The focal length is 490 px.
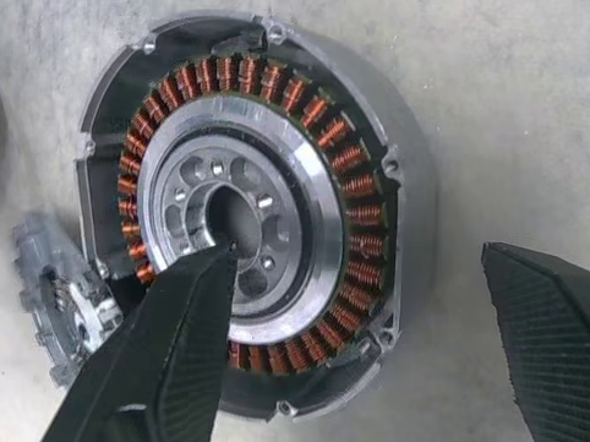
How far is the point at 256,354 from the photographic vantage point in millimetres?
128

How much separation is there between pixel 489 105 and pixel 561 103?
0.014 m

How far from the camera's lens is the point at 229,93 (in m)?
0.113

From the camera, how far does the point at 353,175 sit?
0.105 meters

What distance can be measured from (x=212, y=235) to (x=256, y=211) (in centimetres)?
2.2

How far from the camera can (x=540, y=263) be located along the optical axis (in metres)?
0.083

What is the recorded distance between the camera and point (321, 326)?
0.115 m

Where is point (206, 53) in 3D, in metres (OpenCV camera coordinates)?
(-0.023, -0.044, 0.127)

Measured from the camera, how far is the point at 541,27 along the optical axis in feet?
0.304

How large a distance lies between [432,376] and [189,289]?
0.226 feet

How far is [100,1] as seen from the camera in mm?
158

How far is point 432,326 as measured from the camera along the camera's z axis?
0.114 metres

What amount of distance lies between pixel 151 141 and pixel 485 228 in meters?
0.088

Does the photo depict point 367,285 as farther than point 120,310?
No

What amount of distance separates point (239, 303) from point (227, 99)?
0.164 feet

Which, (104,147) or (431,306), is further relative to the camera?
(104,147)

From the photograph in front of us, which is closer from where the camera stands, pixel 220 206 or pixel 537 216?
pixel 537 216

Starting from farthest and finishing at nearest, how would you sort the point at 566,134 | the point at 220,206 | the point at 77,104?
1. the point at 77,104
2. the point at 220,206
3. the point at 566,134

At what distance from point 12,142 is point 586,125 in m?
0.201

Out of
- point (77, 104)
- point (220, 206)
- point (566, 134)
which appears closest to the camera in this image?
point (566, 134)

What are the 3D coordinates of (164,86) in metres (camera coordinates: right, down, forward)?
(-0.033, -0.034, 0.123)

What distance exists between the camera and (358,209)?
105 millimetres

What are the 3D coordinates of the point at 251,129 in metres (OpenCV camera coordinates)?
(-0.010, -0.021, 0.111)
